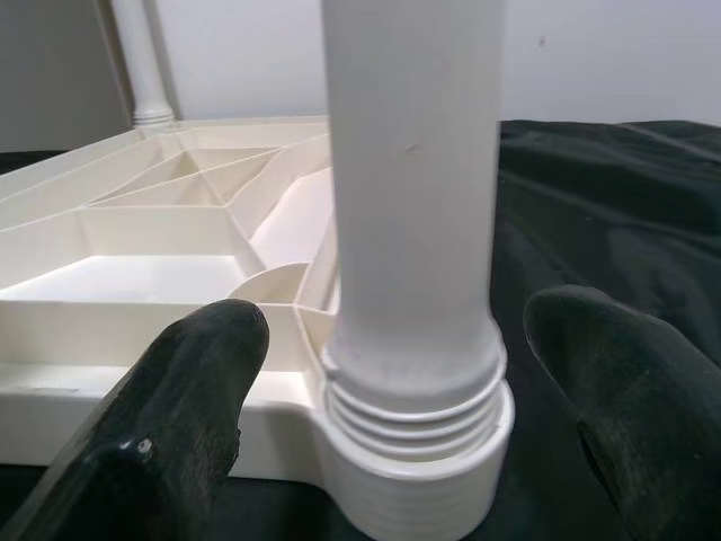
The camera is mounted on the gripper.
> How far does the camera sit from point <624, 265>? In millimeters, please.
260 mm.
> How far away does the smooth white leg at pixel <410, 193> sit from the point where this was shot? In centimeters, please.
9.0 cm.
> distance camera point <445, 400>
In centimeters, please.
10.8 cm.
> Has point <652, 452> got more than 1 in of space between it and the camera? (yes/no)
Yes.
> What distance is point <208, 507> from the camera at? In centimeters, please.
6.9 cm.
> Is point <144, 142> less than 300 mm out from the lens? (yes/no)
No.
